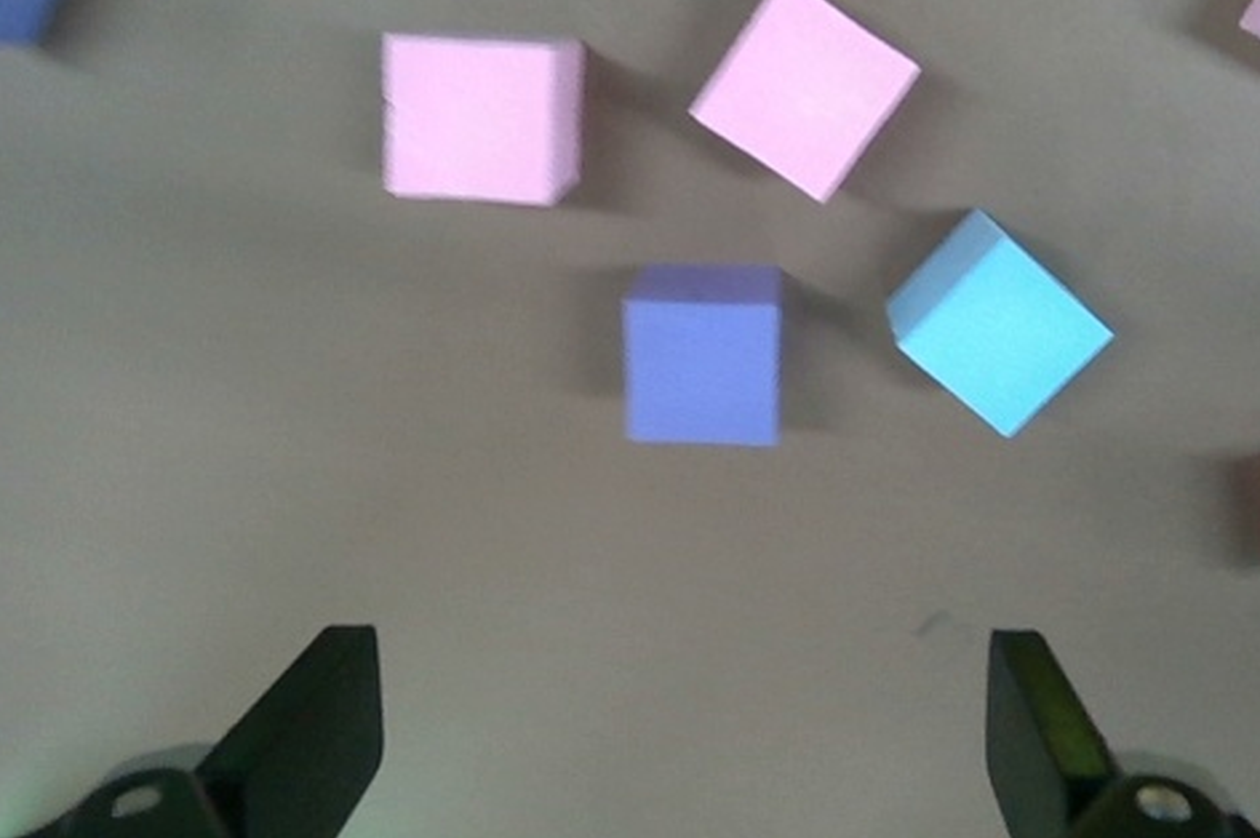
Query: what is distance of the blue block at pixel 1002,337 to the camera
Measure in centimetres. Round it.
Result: 41
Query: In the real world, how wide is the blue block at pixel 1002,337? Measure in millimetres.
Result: 78
